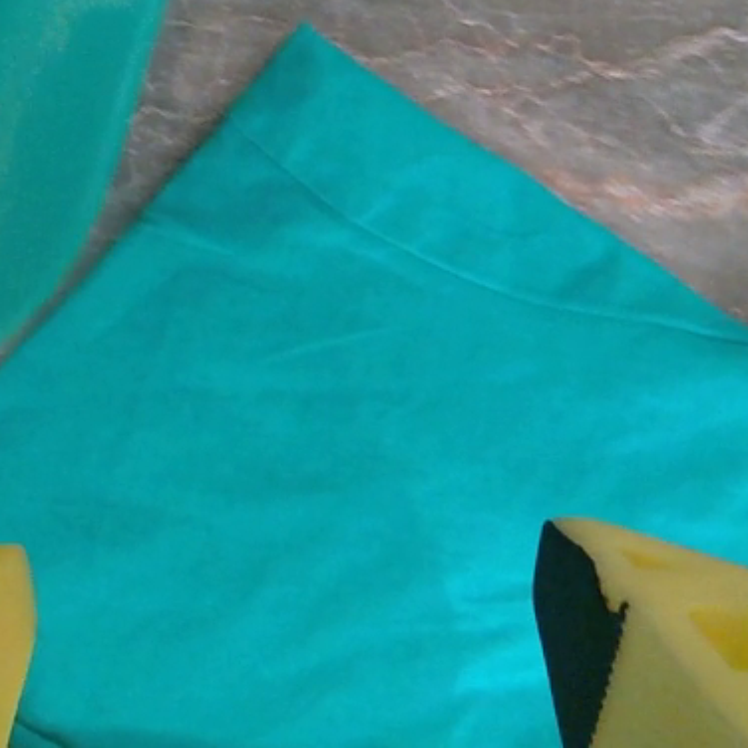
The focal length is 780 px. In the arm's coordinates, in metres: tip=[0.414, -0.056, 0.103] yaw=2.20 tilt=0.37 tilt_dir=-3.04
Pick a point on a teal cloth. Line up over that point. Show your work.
Teal cloth: pixel (277, 458)
Spot straight below the gripper: (212, 377)
Offset right in the image: about 0.014 m
Offset up in the image: about -0.019 m
Image right, in the arm's axes = (cos(yaw), sin(yaw)) = (cos(2.20), sin(2.20)) = (-0.589, 0.808)
Image up, in the arm's axes = (-sin(yaw), cos(yaw)) = (-0.808, -0.589)
Move = offset right * image right + offset up * image up = 0.014 * (-0.589, 0.808) + (-0.019) * (-0.808, -0.589) = (0.007, 0.023) m
New position = tip + move = (0.414, -0.056) + (0.007, 0.023) = (0.421, -0.033) m
Distance to move = sqrt(0.007^2 + 0.023^2) = 0.024 m
Already lined up (within 0.02 m)? 0.024 >= 0.02, so no
